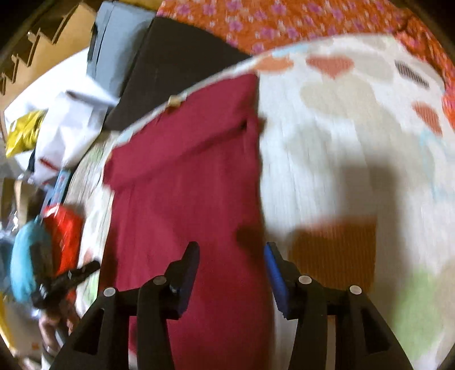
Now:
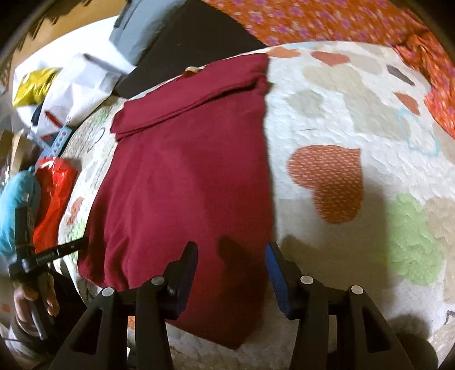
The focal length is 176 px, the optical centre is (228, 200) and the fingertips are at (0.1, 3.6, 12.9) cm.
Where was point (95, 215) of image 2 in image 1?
[106, 278]
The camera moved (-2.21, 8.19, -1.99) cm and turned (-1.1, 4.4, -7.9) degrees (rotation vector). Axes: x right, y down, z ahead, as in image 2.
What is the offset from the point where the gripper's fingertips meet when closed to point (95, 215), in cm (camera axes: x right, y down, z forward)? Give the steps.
Same point in image 1: (106, 278)
Lens distortion: too large to triangulate
Depth by eye: about 24.9 cm
Right of the camera: about -24.0 cm
Down from the camera: about 2.6 cm
Offset = (right, down, depth) - fingertips = (-24.0, 2.6, 24.9) - (0.1, 3.6, 12.9) = (-24.1, -1.0, 12.0) cm
Would the fingertips close on that exact spot? no
